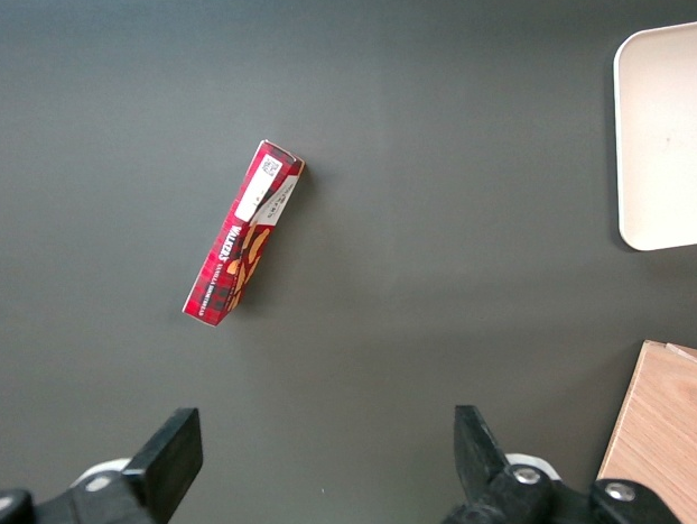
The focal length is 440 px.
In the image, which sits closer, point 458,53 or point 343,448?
point 458,53

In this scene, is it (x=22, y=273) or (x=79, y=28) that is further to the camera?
(x=22, y=273)

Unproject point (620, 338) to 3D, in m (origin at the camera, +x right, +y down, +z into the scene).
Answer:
(0.373, 0.105, 0.585)

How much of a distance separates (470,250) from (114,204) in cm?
46.8

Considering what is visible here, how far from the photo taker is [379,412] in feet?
2.002

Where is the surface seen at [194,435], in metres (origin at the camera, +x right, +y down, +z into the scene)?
(-0.047, 0.053, 0.132)

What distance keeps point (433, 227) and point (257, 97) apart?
0.906 feet

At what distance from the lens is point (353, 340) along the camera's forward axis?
594mm

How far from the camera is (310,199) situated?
565mm

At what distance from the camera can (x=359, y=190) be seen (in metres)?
0.562

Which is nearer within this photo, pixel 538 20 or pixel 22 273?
pixel 538 20

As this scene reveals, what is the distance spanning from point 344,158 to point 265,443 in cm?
41.2

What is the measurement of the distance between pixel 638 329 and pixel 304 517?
0.547 metres

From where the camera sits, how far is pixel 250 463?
24.56 inches

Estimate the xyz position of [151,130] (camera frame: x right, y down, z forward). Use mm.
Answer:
(-249, -166, 554)

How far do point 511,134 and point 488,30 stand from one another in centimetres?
12.6

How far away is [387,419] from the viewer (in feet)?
2.007

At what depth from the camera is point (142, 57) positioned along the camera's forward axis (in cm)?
54.0

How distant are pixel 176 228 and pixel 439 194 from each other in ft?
1.134

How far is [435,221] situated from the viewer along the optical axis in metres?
0.567

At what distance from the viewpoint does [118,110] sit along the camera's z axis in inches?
21.75
